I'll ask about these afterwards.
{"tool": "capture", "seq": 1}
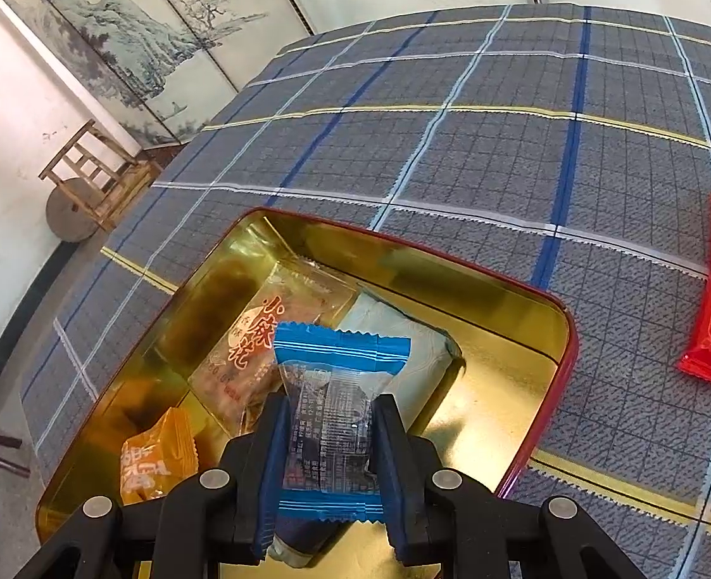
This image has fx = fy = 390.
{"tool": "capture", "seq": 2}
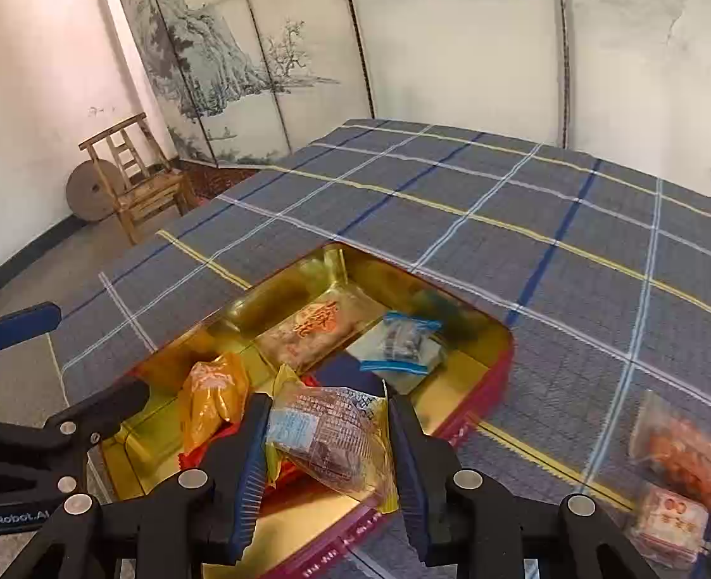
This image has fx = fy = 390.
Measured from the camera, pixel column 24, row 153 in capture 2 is 193.2 centimetres away.
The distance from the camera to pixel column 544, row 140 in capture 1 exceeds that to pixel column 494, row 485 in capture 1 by 9.1 centimetres.
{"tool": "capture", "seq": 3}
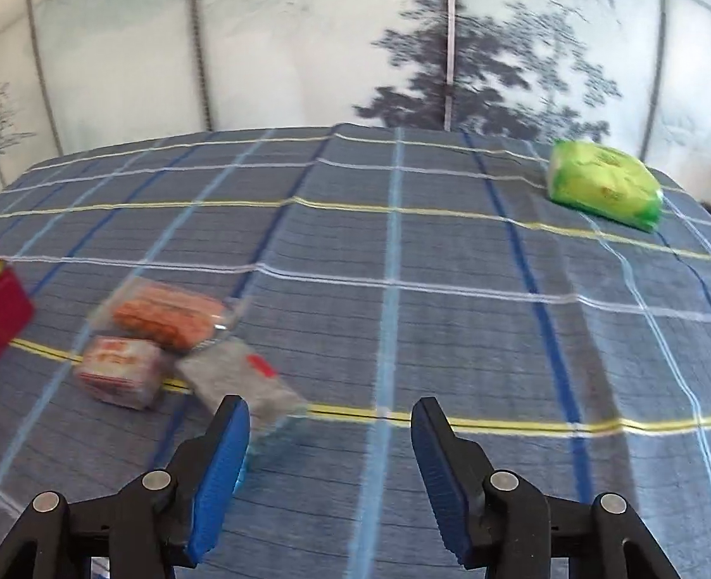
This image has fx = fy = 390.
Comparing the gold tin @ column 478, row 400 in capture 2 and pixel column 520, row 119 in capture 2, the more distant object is pixel column 520, row 119 in capture 2.
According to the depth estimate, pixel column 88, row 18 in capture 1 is 92.3 centimetres from the camera.
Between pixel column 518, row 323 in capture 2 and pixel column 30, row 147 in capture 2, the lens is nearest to pixel column 518, row 323 in capture 2.
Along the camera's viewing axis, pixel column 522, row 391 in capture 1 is 14.3 centimetres out.
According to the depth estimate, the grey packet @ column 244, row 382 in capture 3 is 17.1 centimetres from the camera.
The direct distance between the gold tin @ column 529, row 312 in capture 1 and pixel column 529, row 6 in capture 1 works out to 46.8 centimetres.
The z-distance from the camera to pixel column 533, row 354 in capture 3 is 21.8 centimetres.
